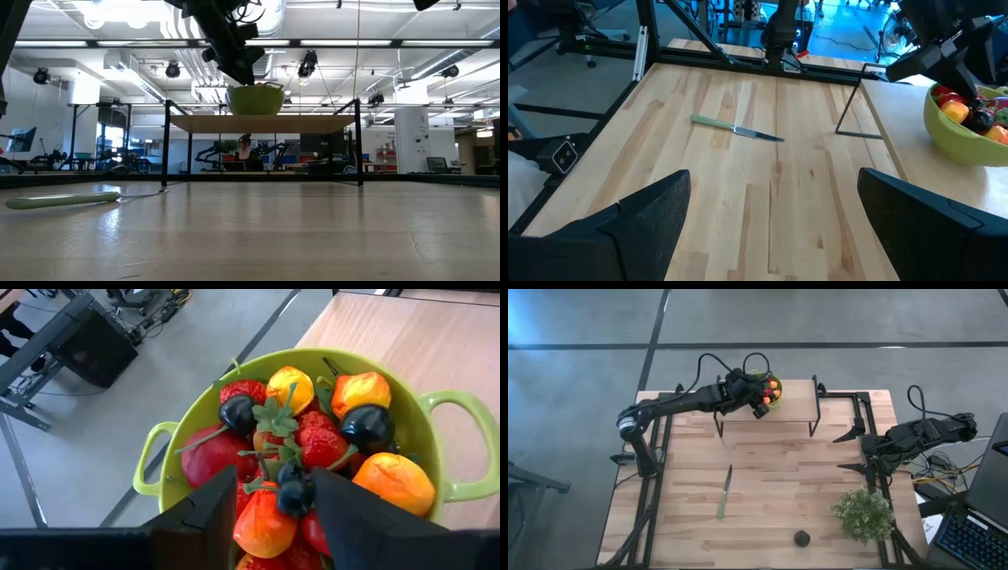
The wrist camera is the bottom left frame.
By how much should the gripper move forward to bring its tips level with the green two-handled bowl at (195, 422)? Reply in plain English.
To be level with the green two-handled bowl at (195, 422), the gripper must still advance 7.2 centimeters.
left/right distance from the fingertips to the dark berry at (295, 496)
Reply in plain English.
The lateral shift required before the jaws line up with the dark berry at (295, 496) is 0.9 centimeters to the right.
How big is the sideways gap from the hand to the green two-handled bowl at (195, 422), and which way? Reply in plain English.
The lateral shift required before the jaws line up with the green two-handled bowl at (195, 422) is 5.0 centimeters to the left.
